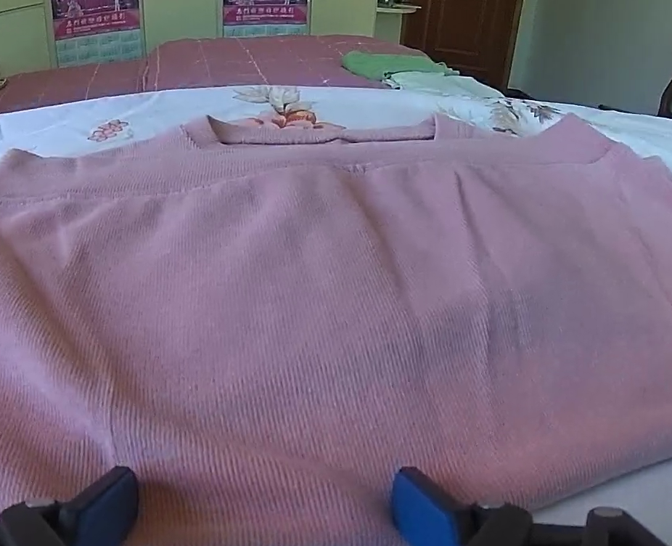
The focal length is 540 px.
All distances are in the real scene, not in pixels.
range point column 250, row 49 to point column 422, row 49: 168.4 centimetres
measured depth of point column 404, row 396: 18.2 centimetres
nearer to lens (point column 15, row 205 / point column 626, row 168): point column 15, row 205
point column 250, row 49 distance to camera: 164.9 centimetres
point column 422, row 49 range from camera: 300.8 centimetres
point column 519, row 306 depth: 22.0 centimetres
point column 111, row 409 range from camera: 16.0 centimetres
distance between point column 15, row 205 and point column 404, row 396: 22.1 centimetres
